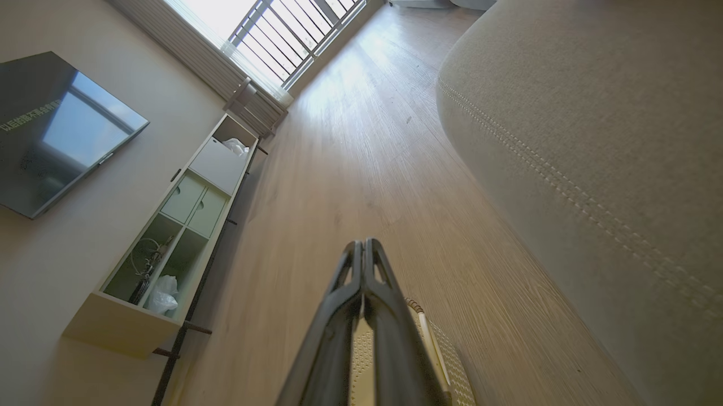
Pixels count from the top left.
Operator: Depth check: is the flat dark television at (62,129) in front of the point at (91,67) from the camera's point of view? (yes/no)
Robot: yes
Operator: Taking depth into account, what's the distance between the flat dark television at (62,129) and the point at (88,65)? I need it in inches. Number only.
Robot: 34.9
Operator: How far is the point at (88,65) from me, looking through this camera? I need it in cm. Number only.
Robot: 203.1
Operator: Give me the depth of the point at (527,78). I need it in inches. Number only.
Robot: 9.7
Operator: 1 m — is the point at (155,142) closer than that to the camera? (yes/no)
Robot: no
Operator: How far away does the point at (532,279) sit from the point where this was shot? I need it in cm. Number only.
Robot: 49.3
